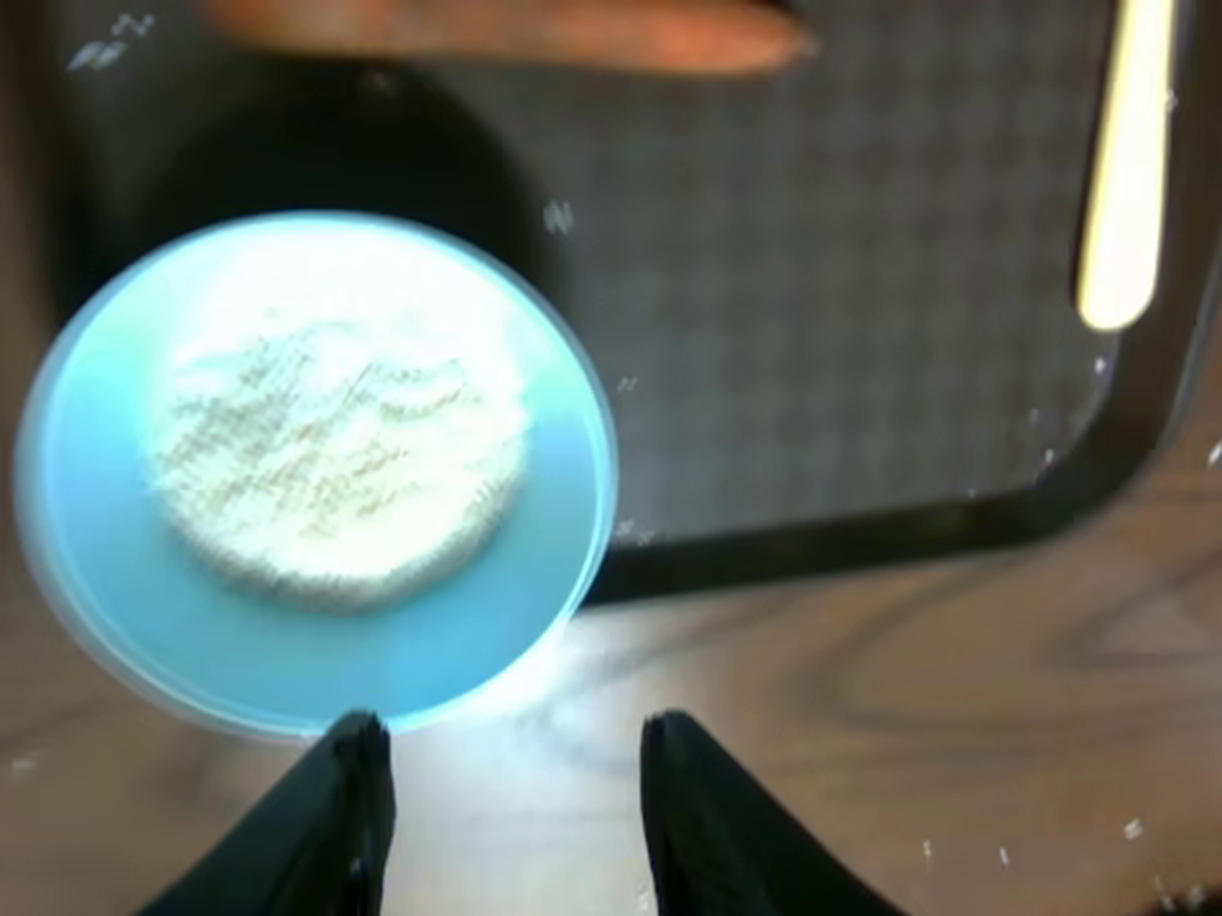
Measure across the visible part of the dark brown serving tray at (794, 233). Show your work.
Physical span ≈ 14.1 cm
Opposite edges: (644, 77), (644, 595)
Span in pixels = 595 − 77 = 518 px
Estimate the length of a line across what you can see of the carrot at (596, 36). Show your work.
Physical span ≈ 13.2 cm
Opposite edges: (238, 36), (809, 36)
Span in pixels = 809 − 238 = 571 px
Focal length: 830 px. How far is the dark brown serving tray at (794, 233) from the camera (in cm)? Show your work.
Distance = focal length × physical span ÷ span in pixels = 830 × 14.1 ÷ 518 = 22.6 cm
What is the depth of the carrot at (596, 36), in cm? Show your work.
Distance = focal length × physical span ÷ span in pixels = 830 × 13.2 ÷ 571 = 19.2 cm
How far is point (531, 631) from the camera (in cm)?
19.2
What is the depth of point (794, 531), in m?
0.250
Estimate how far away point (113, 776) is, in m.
0.251
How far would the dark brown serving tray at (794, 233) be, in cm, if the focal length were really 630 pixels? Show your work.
Distance = focal length × physical span ÷ span in pixels = 630 × 14.1 ÷ 518 = 17.1 cm
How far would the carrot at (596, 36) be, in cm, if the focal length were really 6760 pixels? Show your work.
Distance = focal length × physical span ÷ span in pixels = 6760 × 13.2 ÷ 571 = 156.3 cm
